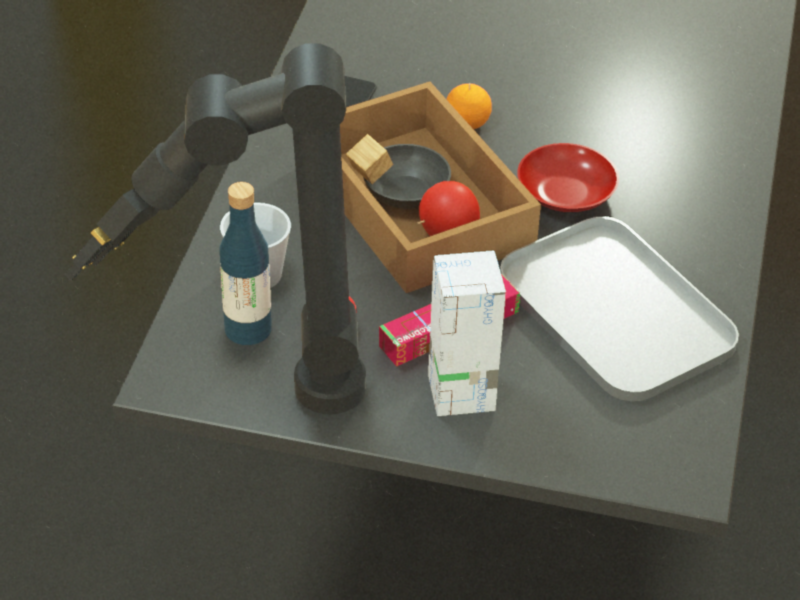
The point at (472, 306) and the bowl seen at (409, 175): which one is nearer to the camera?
the point at (472, 306)
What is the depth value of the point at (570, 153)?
2.52 m
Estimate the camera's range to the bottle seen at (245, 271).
2.18 m
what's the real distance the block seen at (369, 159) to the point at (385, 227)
0.12 m
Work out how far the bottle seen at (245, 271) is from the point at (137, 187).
0.26 m
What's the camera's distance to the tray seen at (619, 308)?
2.32 m
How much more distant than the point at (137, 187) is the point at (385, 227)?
0.38 m
